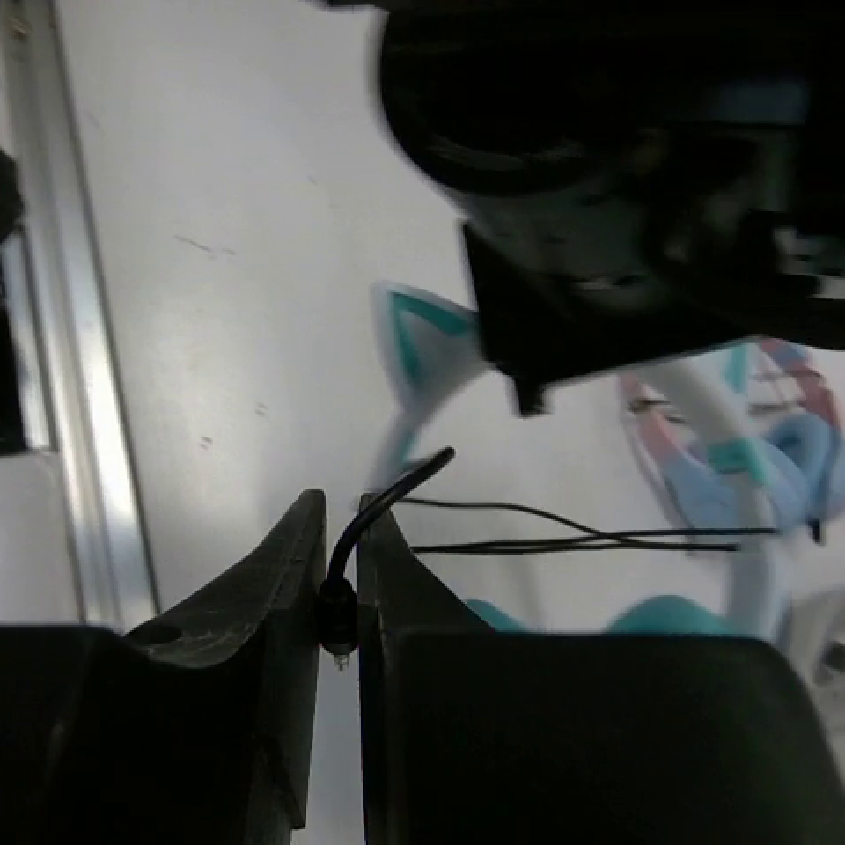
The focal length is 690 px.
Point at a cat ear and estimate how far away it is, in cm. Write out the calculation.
Location: (426, 333)
Endpoints: (420, 289), (440, 402)
Apparent size = sqrt((440 - 420)^2 + (402 - 289)^2) = 115 px
Actual size: about 4.4 cm
Depth = focal length * actual size / apparent size = 690 * 4.4 / 115 = 26.4 cm
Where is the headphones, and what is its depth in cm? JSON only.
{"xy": [814, 474], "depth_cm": 48.4}
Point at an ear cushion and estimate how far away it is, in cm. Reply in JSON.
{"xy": [805, 439], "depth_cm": 50.5}
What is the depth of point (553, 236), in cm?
12.1
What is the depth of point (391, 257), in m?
0.521
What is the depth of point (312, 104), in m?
0.544
